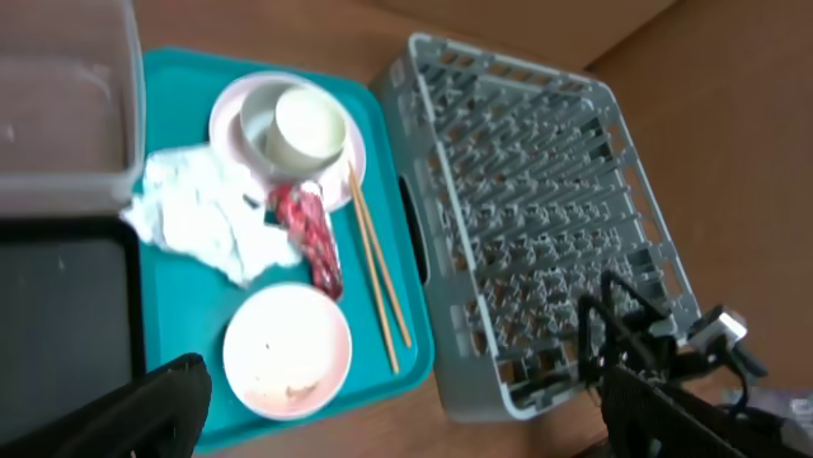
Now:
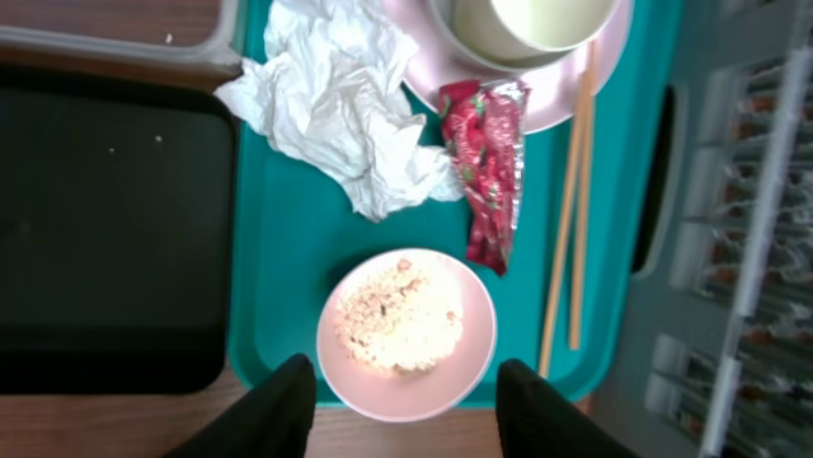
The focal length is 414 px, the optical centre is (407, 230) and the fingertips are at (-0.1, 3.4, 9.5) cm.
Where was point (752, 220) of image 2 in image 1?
[458, 228]
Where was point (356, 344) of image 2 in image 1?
[254, 381]
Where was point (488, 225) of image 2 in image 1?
[322, 266]
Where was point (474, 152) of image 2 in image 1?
[299, 223]
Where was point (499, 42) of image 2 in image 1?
[297, 160]
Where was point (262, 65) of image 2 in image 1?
[146, 197]
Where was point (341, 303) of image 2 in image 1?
[234, 349]
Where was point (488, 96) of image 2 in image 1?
[299, 191]
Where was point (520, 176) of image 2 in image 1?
[332, 234]
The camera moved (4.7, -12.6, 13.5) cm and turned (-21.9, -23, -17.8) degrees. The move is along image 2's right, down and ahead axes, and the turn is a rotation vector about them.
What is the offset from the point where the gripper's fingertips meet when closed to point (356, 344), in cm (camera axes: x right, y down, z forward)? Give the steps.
Match in image 1: (254, 381)
Lens distortion: small
Without the rotation = (254, 381) rotated by (21.9, 23, 17.8) degrees = (418, 190)
Parallax in y = 190 - 344 = -154 px
Pixels from centre = 190 - 230 = -40 px
Depth = (focal length * move down - pixels from centre * move ahead) / parallax = (414 * (-12.6) - (-40) * 13.5) / (-154) = (-5216.4 - (-540)) / (-154) = -4676.4 / (-154) = 30.4 cm
Right of the camera = (x - centre x) * depth / focal length = (356 - 407) * 30.4 / 414 = -3.7 cm
Down from the camera = (y - centre y) * depth / focal length = (344 - 230) * 30.4 / 414 = 8.4 cm
Offset = (right, down, depth) - fingertips = (-3.7, 8.4, 30.4) - (-0.1, 3.4, 9.5) = (-3.6, 5.0, 20.9) cm
Between the fingers? no
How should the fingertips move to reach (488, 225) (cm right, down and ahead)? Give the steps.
Match in image 1: (322, 266)
Lens distortion: small
Without the rotation = (322, 266) rotated by (21.9, 23, 17.8) degrees = (509, 102)
Parallax in y = 102 - 225 = -123 px
Pixels from centre = 102 - 230 = -128 px
Depth = (focal length * move down - pixels from centre * move ahead) / parallax = (414 * (-12.6) - (-128) * 13.5) / (-123) = (-5216.4 - (-1728)) / (-123) = -3488.4 / (-123) = 28.4 cm
Right of the camera = (x - centre x) * depth / focal length = (488 - 407) * 28.4 / 414 = 5.6 cm
Down from the camera = (y - centre y) * depth / focal length = (225 - 230) * 28.4 / 414 = -0.3 cm
Offset = (right, down, depth) - fingertips = (5.6, -0.3, 28.4) - (-0.1, 3.4, 9.5) = (5.7, -3.7, 18.9) cm
Between the fingers? no
